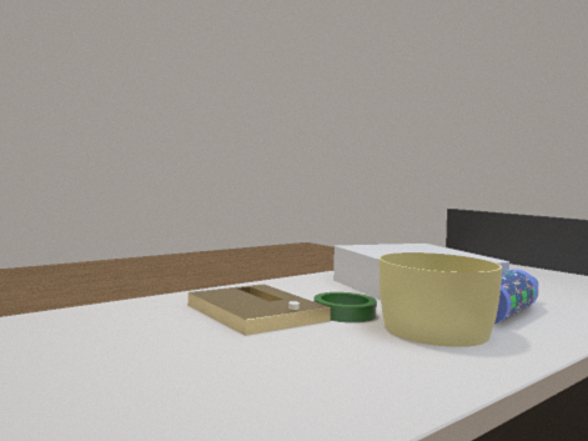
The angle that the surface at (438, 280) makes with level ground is 89°.
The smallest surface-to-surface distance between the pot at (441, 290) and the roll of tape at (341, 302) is 1.6 cm.
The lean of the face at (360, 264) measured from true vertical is 0°.
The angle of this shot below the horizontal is 5°.
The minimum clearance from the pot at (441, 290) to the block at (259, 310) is 7.4 cm.
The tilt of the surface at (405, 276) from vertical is 1°.
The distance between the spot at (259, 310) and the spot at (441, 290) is 25.4 cm.
